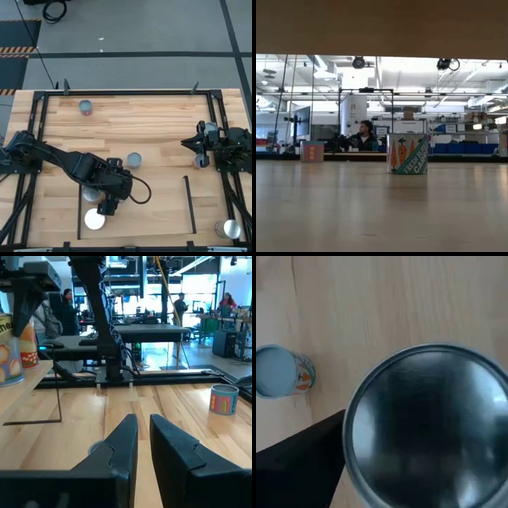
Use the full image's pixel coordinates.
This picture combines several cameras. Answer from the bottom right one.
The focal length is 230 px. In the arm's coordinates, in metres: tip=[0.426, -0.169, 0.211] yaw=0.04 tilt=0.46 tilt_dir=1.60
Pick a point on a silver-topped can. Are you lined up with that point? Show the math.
Silver-topped can: pixel (437, 426)
Where the gripper would land: (430, 423)
Gap right in the picture ≈ 0.000 m
Gap up in the picture ≈ 0.000 m
Picture right, in the arm's axes = (cos(yaw), sin(yaw)) = (cos(0.04), sin(0.04)) = (0.999, 0.040)
Picture up, in the arm's axes = (-sin(yaw), cos(yaw)) = (-0.040, 0.999)
Move = gap right × picture right + gap up × picture up = 0.000 × (0.999, 0.040) + 0.000 × (-0.040, 0.999) = (0.000, 0.000) m
Goal = tip + move = (0.426, -0.169) + (0.000, 0.000) = (0.426, -0.169) m
Distance to move = √(0.000² + 0.000²) = 0.000 m
Lined up (within 0.02 m)? 0.000 < 0.02, so yes
